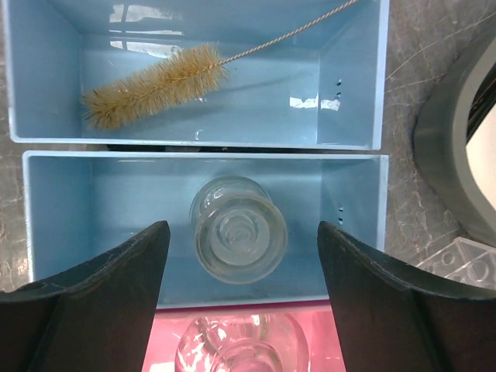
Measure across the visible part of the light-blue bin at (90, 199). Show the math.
Physical size ~ 16.5 cm
Edge pixels: (28, 228), (384, 232)
Size in the image = sqrt((384 - 28)**2 + (232 - 228)**2) = 356 px
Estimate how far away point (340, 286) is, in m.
0.114
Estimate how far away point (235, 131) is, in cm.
20.7
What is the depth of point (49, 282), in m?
0.079
